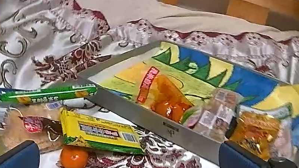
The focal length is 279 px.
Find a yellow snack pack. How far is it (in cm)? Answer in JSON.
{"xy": [101, 131], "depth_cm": 32.2}
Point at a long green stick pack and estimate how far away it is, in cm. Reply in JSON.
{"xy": [48, 97], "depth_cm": 37.2}
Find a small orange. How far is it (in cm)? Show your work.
Position in the image: (74, 158)
Edges: (59, 155), (88, 162)
Apparent size = sqrt((88 - 59)^2 + (162 - 155)^2) = 30 px
Actual size: about 3.5 cm
Distance = focal length * actual size / apparent size = 279 * 3.5 / 30 = 32.5 cm
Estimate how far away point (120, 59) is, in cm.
53.1
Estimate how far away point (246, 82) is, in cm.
50.2
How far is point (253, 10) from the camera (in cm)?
71.3
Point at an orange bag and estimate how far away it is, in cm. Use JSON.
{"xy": [163, 95], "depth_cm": 39.6}
